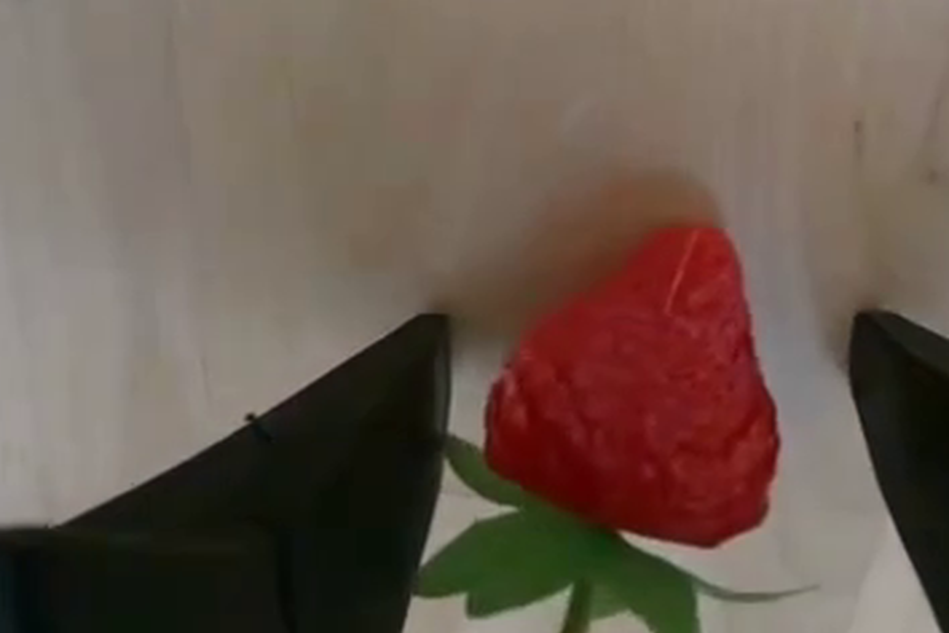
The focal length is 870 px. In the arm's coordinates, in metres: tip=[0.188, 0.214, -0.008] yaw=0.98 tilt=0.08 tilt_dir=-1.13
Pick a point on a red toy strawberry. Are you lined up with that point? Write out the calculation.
Red toy strawberry: at (631, 419)
Where the gripper would land: (649, 348)
Gap right in the image ≈ -0.003 m
Gap up in the image ≈ 0.002 m
Image right, in the arm's axes = (cos(yaw), sin(yaw)) = (cos(0.98), sin(0.98)) = (0.557, 0.830)
Image up, in the arm's axes = (-sin(yaw), cos(yaw)) = (-0.830, 0.557)
Move = gap right × image right + gap up × image up = -0.003 × (0.557, 0.830) + 0.002 × (-0.830, 0.557) = (-0.003, -0.001) m
Goal = tip + move = (0.188, 0.214) + (-0.003, -0.001) = (0.185, 0.213) m
Length of the move = √((-0.003)² + (-0.001)²) = 0.003 m
Lined up (within 0.02 m)? 0.003 < 0.02, so yes
